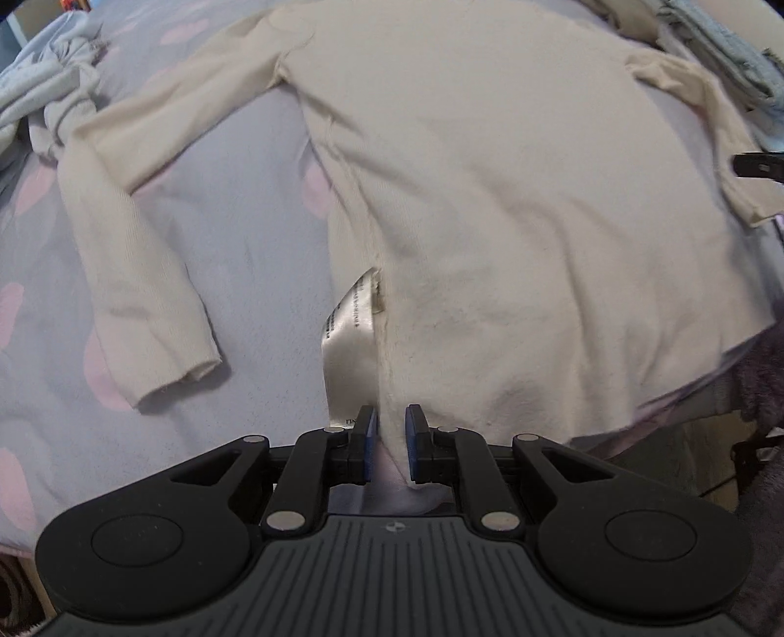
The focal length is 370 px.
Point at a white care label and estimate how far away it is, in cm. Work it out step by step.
Position in the image: (351, 343)
Opposite edges: (321, 346), (376, 347)
Size in the image = sqrt((376 - 321)^2 + (347 - 346)^2) = 55 px
Real size ≈ 2.6 cm
Depth = focal length * real size / size in the image = 370 * 2.6 / 55 = 17.5 cm
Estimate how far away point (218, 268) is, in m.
0.19
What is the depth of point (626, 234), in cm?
20.6
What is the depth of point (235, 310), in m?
0.18
